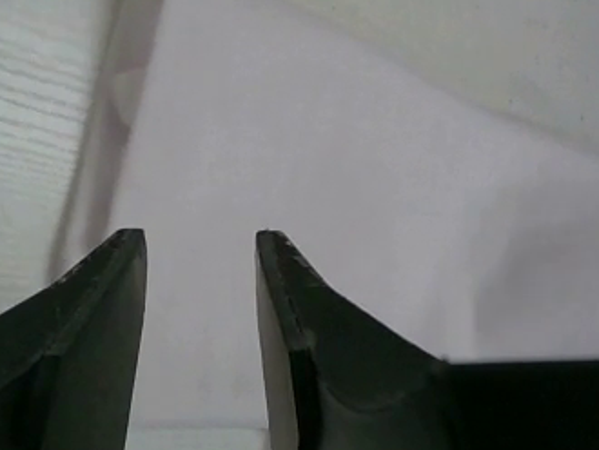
How far would the fingers have to move in a straight line to touch the garment at pixel 378,195?

18.1 centimetres

